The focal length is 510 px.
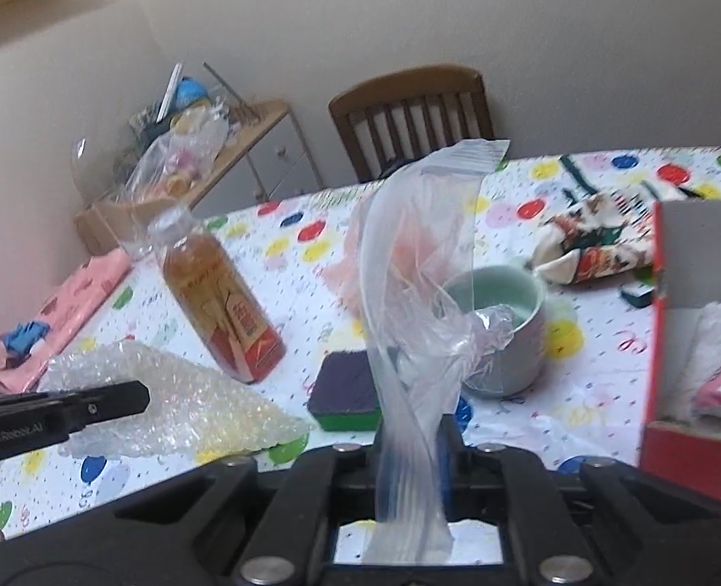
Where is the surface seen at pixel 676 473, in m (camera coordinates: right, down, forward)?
(0.150, 0.087, 0.197)

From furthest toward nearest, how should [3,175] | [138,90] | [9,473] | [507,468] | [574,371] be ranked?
[138,90]
[3,175]
[9,473]
[574,371]
[507,468]

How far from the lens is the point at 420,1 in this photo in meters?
1.100

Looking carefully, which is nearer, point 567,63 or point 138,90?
point 567,63

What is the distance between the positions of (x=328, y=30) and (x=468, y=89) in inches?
16.10

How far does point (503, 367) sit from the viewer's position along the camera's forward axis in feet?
1.089

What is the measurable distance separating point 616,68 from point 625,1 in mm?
182

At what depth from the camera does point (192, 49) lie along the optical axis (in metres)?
1.309

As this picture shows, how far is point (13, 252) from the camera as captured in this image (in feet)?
2.859

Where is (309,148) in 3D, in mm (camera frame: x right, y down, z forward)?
(-154, -422, 1439)

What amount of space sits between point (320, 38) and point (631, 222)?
105.4cm

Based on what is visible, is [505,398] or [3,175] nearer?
[505,398]

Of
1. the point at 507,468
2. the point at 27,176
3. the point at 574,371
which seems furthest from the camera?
the point at 27,176

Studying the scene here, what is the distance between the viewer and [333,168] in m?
1.465

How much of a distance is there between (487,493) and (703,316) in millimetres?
328

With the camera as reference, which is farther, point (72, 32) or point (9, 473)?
point (72, 32)

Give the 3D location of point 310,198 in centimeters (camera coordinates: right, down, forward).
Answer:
(-8.1, -15.0, 79.7)

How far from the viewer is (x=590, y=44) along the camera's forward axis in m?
1.044

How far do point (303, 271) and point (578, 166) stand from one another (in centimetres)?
37.4

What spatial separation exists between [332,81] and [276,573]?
137.9 centimetres

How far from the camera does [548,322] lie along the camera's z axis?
40.5 cm

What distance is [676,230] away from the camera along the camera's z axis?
317 millimetres

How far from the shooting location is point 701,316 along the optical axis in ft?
1.067
